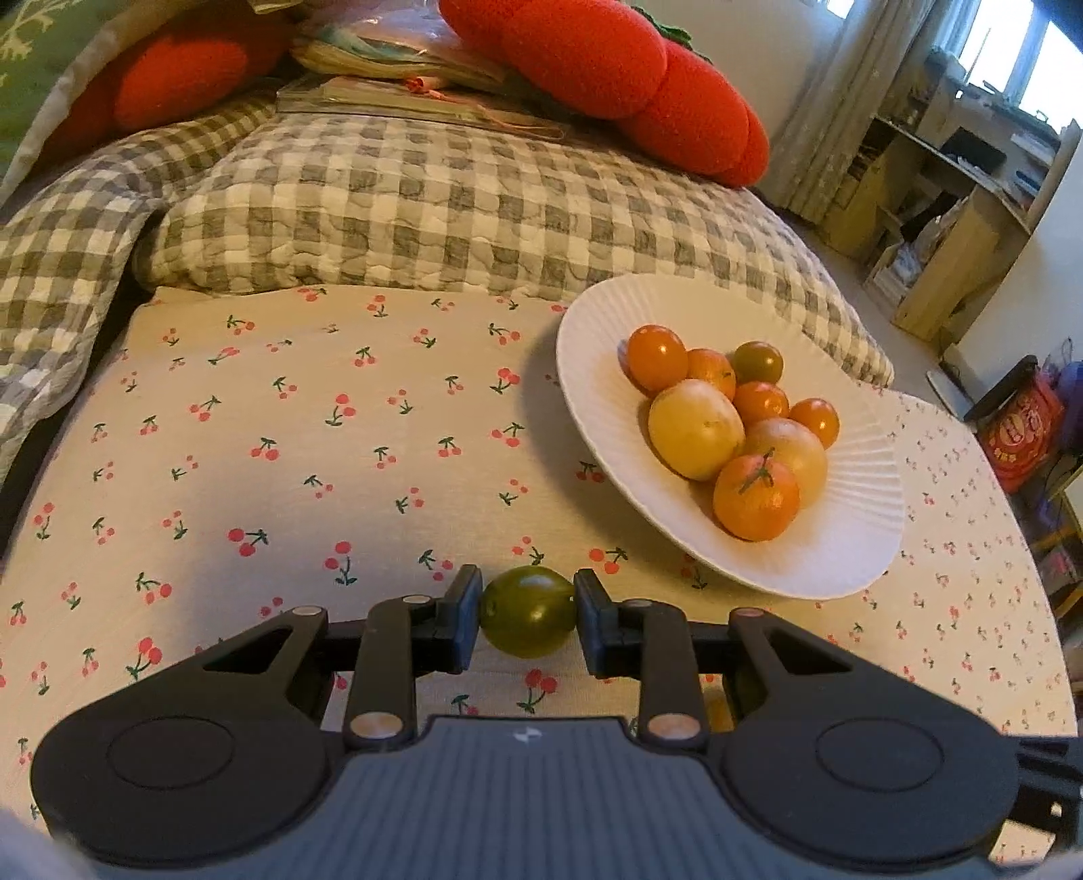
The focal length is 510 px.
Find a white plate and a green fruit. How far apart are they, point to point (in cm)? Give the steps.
White plate: pixel (844, 542), depth: about 21.1 cm
Green fruit: pixel (528, 606), depth: about 13.7 cm
Difference across the image: about 15.5 cm
Depth difference = 21.1 - 13.7 = 7.4 cm
Straight-line distance = sqrt(difference across the image^2 + depth difference^2) = sqrt(15.5^2 + 7.4^2) = 17.2 cm
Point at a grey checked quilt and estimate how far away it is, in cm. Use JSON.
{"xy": [261, 200], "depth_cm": 23.2}
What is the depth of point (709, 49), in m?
1.482
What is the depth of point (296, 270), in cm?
26.1
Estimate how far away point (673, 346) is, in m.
0.238
